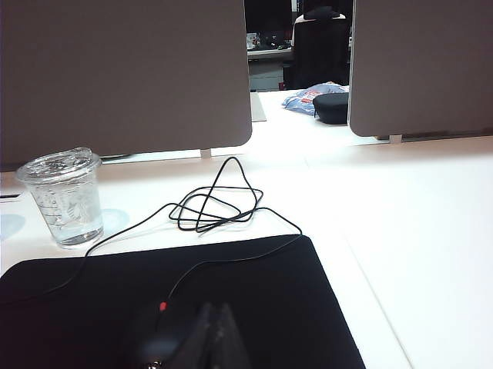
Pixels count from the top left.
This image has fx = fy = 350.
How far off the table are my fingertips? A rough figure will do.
177 mm.
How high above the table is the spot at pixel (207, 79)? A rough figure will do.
163 mm.
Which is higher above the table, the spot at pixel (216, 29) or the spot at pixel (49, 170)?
The spot at pixel (216, 29).
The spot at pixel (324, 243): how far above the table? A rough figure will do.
0 mm.
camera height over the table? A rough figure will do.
249 mm.
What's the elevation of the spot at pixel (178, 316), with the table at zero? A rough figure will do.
27 mm.
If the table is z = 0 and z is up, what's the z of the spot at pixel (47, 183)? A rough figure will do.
97 mm.
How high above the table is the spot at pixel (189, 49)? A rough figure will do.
218 mm.
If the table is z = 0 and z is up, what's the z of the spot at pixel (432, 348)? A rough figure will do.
0 mm.
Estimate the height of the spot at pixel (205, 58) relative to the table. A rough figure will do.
200 mm.
